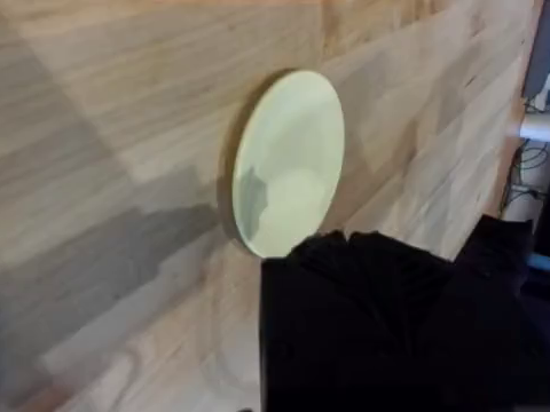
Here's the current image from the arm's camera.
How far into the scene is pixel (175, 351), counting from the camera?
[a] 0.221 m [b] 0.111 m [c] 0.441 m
[a]
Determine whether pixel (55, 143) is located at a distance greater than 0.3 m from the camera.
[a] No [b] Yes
[a]
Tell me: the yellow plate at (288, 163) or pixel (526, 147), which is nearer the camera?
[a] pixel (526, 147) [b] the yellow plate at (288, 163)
[b]
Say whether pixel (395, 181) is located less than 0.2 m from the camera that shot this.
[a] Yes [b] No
[b]
